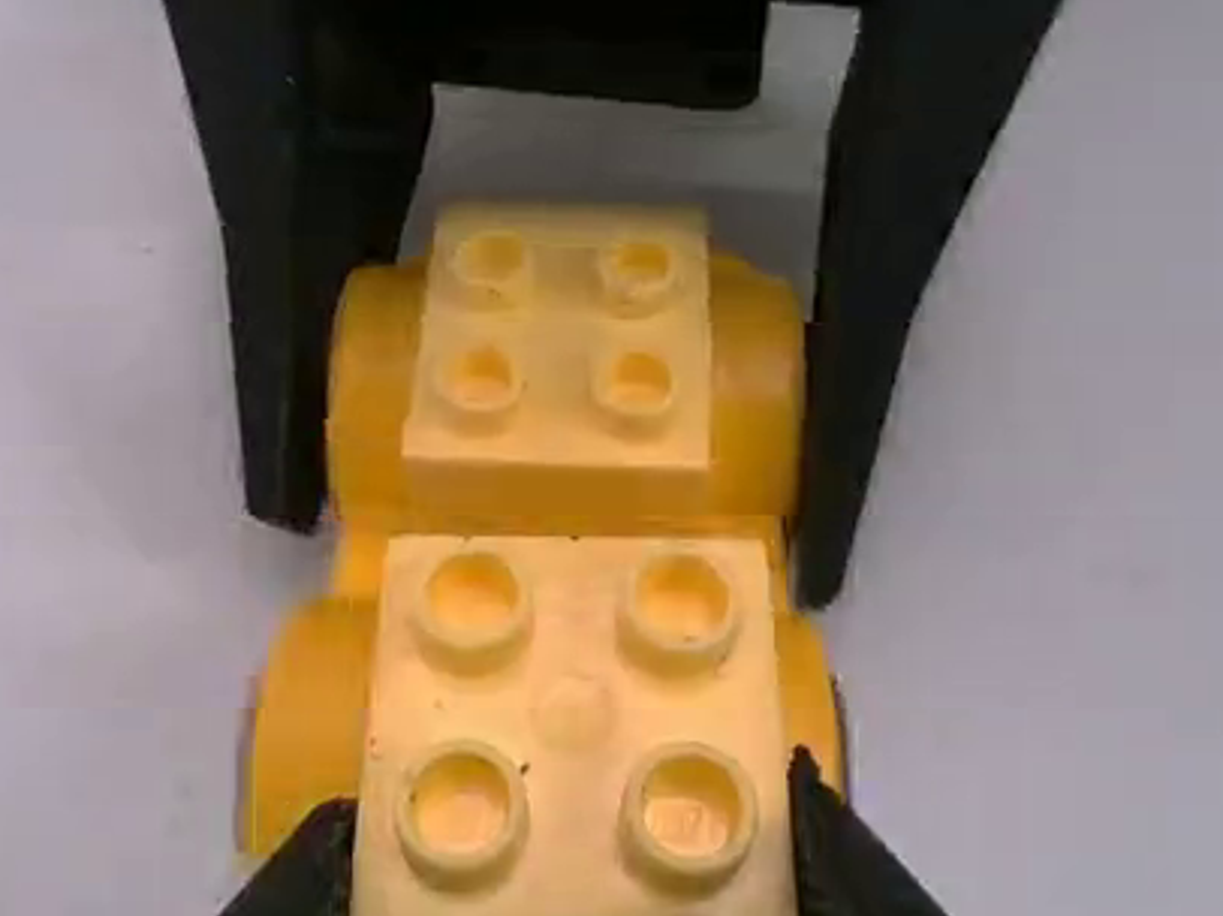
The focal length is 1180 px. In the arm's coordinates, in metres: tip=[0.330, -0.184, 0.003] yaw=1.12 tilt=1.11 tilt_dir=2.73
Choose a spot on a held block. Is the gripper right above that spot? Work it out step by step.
Held block: at (567, 899)
Spot straight below the gripper: (577, 857)
Error right in the image ≈ -0.001 m
Error up in the image ≈ -0.006 m
Image right, in the arm's axes = (cos(yaw), sin(yaw)) = (cos(1.12), sin(1.12)) = (0.436, 0.900)
Image up, in the arm's axes = (-sin(yaw), cos(yaw)) = (-0.900, 0.436)
Move = error right × image right + error up × image up = -0.001 × (0.436, 0.900) + (-0.006) × (-0.900, 0.436) = (0.005, -0.004) m
New position = tip + move = (0.330, -0.184) + (0.005, -0.004) = (0.335, -0.188) m
Distance to move = √(0.005² + (-0.004)²) = 0.006 m
Lined up (within 0.02 m)? 0.006 < 0.02, so yes
